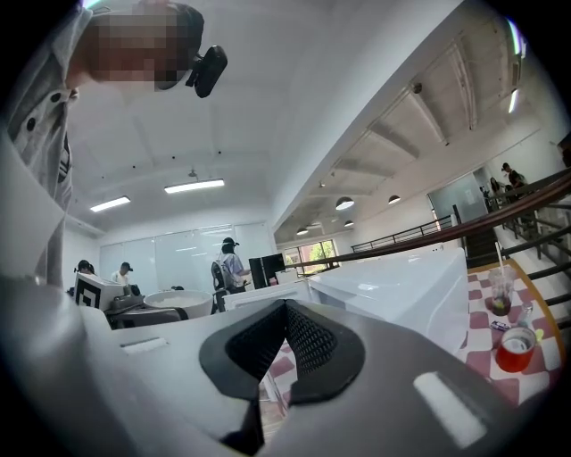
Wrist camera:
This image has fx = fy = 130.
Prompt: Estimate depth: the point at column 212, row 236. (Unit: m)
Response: Around 3.35 metres

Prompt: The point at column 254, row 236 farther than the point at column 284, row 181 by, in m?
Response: Around 1.05 metres

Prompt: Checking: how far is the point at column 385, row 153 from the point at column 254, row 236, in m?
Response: Around 5.07 metres

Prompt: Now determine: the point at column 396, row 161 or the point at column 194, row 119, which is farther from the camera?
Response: The point at column 396, row 161

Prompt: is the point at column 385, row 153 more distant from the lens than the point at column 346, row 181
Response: No

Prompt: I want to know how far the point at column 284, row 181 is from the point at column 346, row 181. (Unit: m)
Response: Around 3.40 metres

